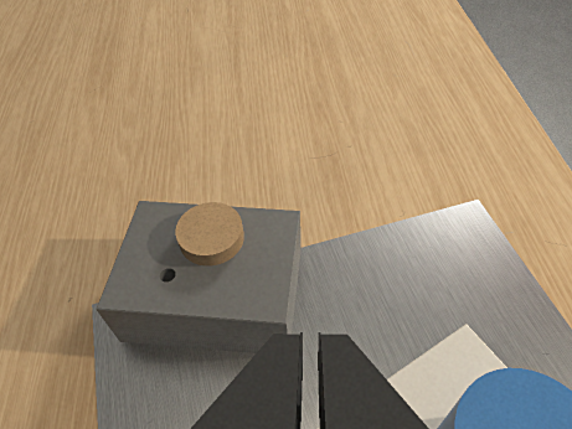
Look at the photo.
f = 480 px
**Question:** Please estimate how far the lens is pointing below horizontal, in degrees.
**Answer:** 52

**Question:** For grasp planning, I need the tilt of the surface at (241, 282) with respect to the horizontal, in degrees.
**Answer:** 0

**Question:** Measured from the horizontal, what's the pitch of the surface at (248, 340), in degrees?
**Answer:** 90

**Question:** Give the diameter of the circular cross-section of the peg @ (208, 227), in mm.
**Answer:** 33

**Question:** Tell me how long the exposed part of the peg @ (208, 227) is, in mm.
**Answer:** 9

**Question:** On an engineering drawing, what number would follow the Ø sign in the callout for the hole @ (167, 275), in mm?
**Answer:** 8

